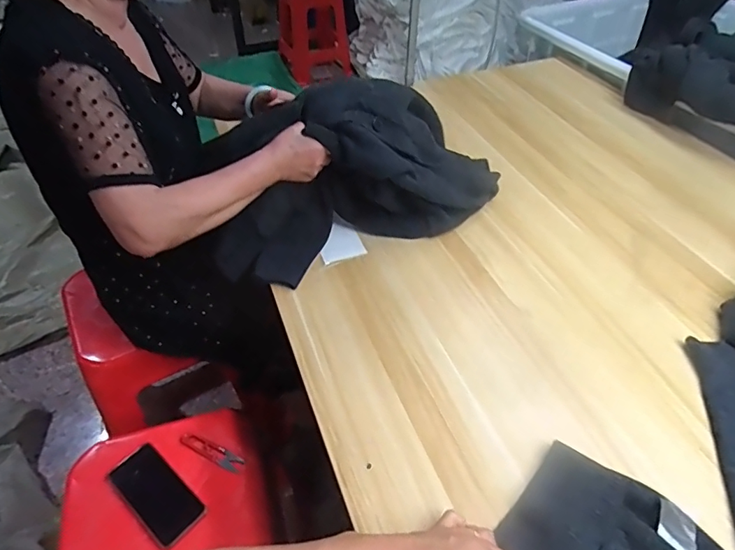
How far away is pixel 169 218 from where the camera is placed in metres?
0.605

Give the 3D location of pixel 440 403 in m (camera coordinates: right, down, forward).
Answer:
(0.094, 0.165, 0.631)

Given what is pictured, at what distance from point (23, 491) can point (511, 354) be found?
1180 mm

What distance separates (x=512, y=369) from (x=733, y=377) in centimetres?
28.9

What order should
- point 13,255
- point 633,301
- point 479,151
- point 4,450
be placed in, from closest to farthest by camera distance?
1. point 633,301
2. point 479,151
3. point 4,450
4. point 13,255

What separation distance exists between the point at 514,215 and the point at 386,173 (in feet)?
0.931

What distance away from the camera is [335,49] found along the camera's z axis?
2.712 m

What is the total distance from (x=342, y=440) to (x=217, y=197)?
348 mm

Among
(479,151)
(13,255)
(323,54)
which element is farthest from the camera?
(323,54)

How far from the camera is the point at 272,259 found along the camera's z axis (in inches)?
31.37

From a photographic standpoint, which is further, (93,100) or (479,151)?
(479,151)

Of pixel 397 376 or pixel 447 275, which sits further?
pixel 447 275

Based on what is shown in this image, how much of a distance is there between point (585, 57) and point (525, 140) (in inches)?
18.26

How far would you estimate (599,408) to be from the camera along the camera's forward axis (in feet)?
2.039

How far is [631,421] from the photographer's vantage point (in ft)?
1.997

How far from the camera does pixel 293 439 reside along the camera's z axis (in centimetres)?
130.2

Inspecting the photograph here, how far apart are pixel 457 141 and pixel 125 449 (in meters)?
0.844

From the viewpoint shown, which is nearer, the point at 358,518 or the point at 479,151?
the point at 358,518

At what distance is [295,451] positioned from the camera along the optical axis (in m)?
1.301

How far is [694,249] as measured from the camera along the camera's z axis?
2.758 feet

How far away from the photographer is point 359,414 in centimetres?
60.8

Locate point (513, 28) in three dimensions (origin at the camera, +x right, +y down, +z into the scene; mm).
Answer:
(703, -1192, 2378)

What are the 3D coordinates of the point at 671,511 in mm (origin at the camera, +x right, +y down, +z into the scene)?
(311, 242, 503)
